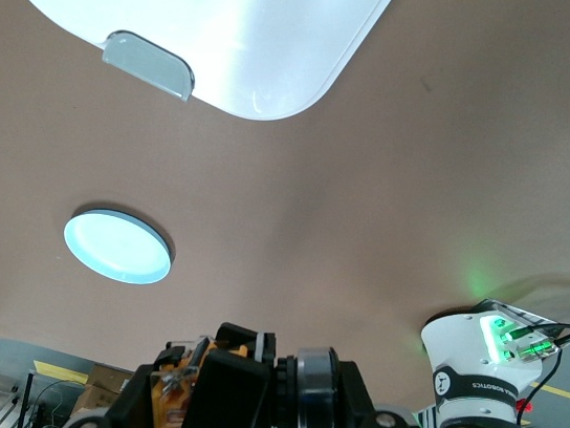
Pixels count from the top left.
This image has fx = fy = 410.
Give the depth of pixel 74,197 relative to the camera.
Roughly 63.8 centimetres from the viewpoint.

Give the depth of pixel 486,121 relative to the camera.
Roughly 46.0 centimetres from the viewpoint.

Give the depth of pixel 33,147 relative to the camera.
Roughly 57.2 centimetres from the viewpoint.

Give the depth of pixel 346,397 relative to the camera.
Roughly 12.7 centimetres from the viewpoint.

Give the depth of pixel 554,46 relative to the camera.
Roughly 39.8 centimetres from the viewpoint.

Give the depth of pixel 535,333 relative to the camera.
Roughly 69.4 centimetres from the viewpoint.

